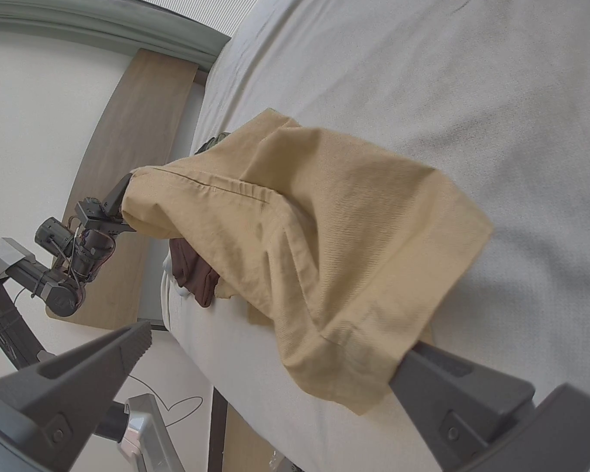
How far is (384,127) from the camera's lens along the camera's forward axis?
0.657 ft

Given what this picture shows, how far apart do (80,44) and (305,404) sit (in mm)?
1851

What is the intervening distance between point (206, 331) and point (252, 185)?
37.2 cm

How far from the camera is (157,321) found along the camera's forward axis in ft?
2.688

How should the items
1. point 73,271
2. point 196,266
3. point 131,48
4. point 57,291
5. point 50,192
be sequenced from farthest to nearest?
point 131,48, point 50,192, point 196,266, point 73,271, point 57,291

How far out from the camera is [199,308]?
483 mm

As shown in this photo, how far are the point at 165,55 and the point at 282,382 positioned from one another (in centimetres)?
158.3

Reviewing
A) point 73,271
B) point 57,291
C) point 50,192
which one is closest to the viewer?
point 57,291

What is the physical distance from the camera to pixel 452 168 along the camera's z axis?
150 millimetres

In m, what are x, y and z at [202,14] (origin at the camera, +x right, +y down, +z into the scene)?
(-0.443, -1.189, 0.790)

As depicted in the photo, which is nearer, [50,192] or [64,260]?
[64,260]

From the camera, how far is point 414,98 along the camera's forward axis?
175 mm

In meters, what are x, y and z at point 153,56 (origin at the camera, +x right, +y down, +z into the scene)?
(-0.783, -1.040, 0.881)

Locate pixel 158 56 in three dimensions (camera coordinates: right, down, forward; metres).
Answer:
(-0.758, -1.046, 0.898)

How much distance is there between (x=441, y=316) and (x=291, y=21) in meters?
0.597

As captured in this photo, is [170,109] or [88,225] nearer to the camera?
[88,225]

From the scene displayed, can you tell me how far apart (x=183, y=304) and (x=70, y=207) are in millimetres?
671

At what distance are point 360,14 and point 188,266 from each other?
0.578m

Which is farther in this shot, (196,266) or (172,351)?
(172,351)

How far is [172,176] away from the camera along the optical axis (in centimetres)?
22.6

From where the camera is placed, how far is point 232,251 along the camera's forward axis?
0.610 ft

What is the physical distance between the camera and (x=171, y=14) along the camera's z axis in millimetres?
708

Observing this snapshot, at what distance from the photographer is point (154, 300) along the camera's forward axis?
0.828 meters
